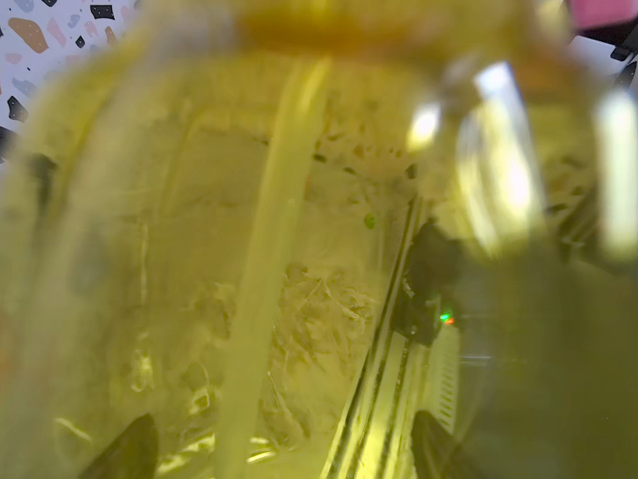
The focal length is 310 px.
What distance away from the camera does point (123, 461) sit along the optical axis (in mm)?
69

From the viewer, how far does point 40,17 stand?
51.3 centimetres

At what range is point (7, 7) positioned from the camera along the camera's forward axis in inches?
18.36

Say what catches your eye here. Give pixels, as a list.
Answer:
- yellow spray bottle (283, 254)

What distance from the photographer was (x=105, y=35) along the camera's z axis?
2.071 ft

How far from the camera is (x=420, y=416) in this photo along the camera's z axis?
96 millimetres

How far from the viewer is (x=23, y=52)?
1.656 feet

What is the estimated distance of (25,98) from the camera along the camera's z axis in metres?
0.528
